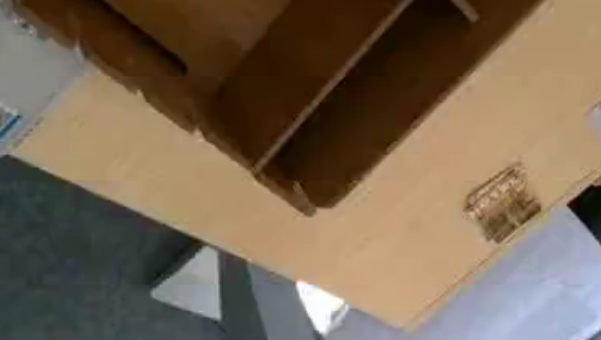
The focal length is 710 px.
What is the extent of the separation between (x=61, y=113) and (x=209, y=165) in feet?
0.323

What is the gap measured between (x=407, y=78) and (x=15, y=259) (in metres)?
1.370

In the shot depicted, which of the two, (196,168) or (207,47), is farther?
(196,168)

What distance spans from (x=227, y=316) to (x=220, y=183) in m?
1.132

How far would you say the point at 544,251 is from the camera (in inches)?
95.92

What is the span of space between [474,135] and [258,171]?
0.921 feet

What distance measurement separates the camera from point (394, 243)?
58.3 cm

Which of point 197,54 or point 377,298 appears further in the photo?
point 377,298

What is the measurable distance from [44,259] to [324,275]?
1092 mm

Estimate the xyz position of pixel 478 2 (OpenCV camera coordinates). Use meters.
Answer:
(0.066, -0.062, 0.266)

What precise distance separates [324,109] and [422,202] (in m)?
0.274

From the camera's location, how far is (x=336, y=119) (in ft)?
0.964

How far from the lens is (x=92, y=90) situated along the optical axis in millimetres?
366

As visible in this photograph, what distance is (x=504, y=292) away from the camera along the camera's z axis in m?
2.521

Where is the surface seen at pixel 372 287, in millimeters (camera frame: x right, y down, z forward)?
(64, 105, 616)

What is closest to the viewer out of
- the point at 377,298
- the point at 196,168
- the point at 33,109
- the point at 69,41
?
the point at 69,41

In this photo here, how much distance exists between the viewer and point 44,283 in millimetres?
1556

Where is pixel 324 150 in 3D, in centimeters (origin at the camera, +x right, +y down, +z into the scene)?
(1.0, -0.7, 29.3)

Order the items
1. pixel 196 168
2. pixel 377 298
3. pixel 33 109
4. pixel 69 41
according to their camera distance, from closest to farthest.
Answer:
pixel 69 41
pixel 33 109
pixel 196 168
pixel 377 298

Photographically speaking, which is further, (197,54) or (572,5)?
(572,5)

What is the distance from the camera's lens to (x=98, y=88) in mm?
367

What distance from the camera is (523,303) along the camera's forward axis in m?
2.671

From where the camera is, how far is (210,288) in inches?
68.12
